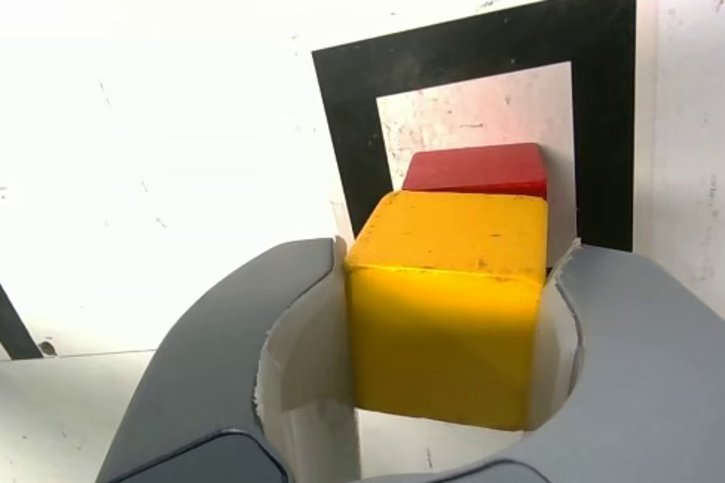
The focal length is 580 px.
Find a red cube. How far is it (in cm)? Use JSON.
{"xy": [477, 170], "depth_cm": 17.1}
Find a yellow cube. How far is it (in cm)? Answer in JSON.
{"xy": [446, 306], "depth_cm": 11.1}
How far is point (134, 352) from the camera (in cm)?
27.2
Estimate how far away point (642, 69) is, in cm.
17.3
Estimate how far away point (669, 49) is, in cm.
16.9
